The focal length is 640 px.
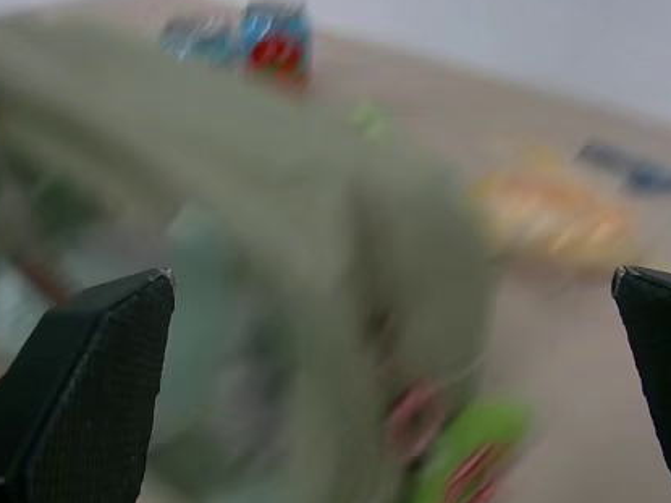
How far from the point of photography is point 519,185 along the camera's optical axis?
1.326 ft

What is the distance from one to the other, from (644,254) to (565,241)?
0.056m

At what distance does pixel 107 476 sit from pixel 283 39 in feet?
1.728

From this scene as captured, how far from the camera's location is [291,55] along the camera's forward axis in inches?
22.56

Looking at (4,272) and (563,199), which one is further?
(563,199)

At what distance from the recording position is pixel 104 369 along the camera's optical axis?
0.074 meters

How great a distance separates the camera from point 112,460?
0.076 m

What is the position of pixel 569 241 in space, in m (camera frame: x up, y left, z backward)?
(0.006, -0.136, -0.370)

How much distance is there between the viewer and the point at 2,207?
0.830 ft

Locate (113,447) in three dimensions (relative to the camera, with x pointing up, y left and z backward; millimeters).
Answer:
(-23, 26, -77)

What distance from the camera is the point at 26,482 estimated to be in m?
0.059

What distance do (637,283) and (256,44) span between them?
0.494m

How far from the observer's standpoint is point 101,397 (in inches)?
2.91

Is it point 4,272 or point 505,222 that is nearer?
point 4,272

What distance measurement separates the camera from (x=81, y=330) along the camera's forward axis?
74 mm

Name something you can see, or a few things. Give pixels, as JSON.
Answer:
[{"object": "green plush keychain", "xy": [463, 498]}]

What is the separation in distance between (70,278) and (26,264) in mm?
29
